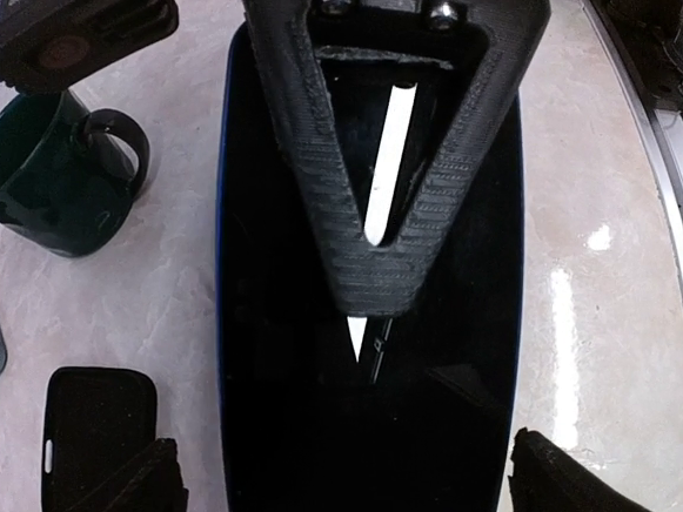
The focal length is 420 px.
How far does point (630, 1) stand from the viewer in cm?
20.5

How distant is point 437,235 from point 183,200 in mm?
195

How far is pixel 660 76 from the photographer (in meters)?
0.196

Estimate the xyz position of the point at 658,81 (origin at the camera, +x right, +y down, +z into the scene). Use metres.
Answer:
(0.203, -0.112, 0.195)

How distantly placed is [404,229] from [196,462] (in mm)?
160

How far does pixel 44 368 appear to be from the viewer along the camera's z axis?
20.8 cm

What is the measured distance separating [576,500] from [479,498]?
0.112 ft

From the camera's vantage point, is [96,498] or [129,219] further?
[129,219]

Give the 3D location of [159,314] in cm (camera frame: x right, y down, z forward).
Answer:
(-9.8, 3.1, 20.7)

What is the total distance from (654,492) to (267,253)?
19.0cm

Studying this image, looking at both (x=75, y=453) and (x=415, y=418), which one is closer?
(x=415, y=418)

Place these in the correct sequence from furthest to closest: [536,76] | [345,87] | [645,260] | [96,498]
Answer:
[536,76]
[645,260]
[345,87]
[96,498]

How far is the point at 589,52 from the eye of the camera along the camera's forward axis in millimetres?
228

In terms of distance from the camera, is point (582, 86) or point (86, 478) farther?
point (582, 86)

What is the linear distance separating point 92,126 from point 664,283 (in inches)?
11.69

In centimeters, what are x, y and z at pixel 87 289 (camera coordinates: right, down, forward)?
(-15.7, 2.1, 22.4)

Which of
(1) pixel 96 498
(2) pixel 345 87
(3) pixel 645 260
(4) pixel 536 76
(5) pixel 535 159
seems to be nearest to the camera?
(1) pixel 96 498

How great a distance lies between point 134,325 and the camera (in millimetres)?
207

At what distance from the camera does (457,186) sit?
7.8cm

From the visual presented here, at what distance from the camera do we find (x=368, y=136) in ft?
0.283

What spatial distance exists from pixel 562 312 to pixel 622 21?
9.00 inches

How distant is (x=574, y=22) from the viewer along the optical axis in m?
0.242

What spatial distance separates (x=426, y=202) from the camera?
7.9 centimetres
